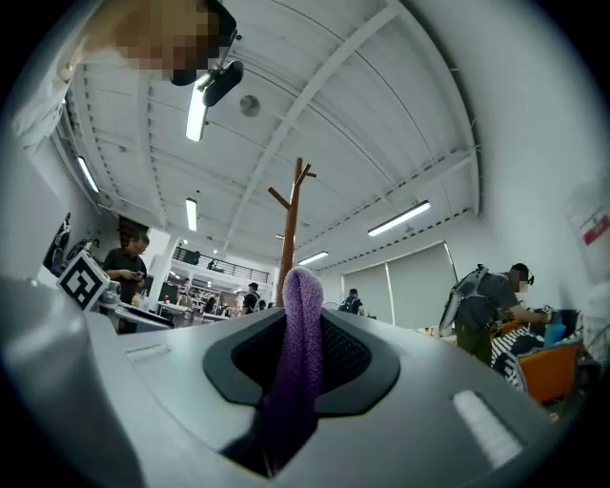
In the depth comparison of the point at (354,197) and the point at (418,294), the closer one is the point at (354,197).
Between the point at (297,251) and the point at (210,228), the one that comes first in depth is the point at (210,228).
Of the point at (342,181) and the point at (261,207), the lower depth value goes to the point at (342,181).
